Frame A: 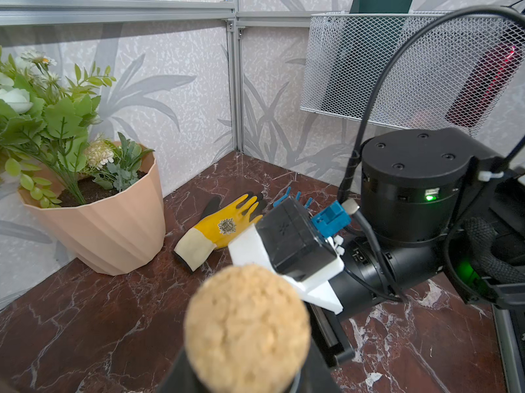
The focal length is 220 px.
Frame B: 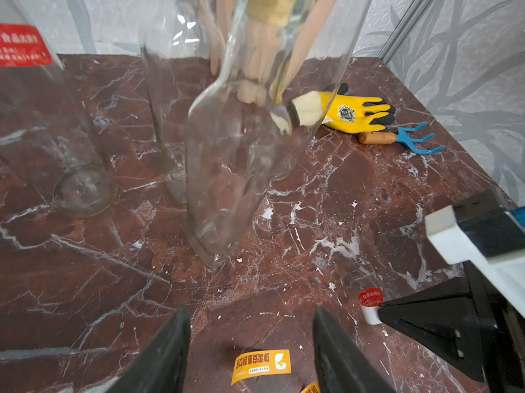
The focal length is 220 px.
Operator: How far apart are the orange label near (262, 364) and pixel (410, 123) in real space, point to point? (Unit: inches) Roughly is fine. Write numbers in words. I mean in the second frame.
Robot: twenty-three inches
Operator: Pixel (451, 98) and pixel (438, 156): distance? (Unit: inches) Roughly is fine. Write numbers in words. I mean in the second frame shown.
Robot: nine inches
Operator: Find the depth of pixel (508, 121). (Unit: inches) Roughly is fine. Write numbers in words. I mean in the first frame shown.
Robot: nineteen inches
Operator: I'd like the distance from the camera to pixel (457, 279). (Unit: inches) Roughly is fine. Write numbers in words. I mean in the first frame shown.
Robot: seven inches
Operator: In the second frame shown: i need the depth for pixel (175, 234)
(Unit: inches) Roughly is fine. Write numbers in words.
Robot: eleven inches
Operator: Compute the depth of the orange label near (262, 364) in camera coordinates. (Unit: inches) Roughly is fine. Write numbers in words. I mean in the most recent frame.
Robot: nine inches
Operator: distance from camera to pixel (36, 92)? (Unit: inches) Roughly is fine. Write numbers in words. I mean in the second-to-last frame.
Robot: eleven inches
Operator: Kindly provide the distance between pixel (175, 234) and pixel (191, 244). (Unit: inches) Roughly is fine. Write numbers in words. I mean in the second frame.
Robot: one inch
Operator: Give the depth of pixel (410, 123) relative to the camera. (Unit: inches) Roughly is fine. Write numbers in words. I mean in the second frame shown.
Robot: twenty-two inches
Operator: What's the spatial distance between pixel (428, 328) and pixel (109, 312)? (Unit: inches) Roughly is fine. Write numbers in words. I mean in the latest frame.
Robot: twelve inches
